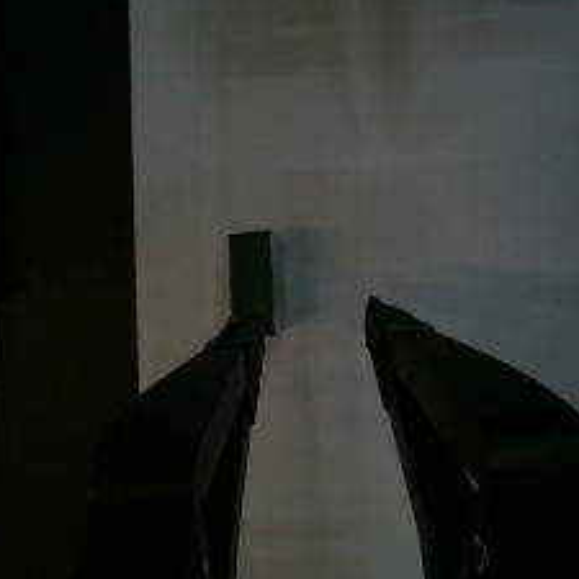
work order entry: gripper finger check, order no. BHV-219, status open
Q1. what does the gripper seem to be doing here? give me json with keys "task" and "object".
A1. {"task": "seems to be picking up or placing an object", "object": "small dark rectangular block"}

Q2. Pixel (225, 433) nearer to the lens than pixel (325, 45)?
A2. Yes.

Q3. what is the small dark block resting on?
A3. it's resting on a pale, flat surface.

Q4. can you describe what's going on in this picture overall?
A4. it's a dim view looking down past two dark gripper fingers at a pale, flat surface. a small dark rectangular block sits near the tip of the left finger. the left edge of the view is almost black.

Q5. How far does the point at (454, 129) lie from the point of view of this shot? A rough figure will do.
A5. 8in.

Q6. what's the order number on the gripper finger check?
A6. it's BHV-219

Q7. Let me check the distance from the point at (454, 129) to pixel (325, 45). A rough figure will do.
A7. 3in.

